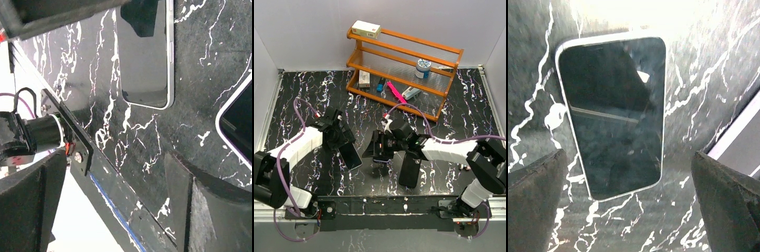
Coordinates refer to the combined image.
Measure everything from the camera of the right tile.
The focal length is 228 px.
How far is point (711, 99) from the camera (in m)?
0.199
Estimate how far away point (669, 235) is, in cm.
30.9
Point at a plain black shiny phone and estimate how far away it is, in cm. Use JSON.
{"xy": [615, 112], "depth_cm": 17.4}
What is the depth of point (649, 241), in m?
0.299
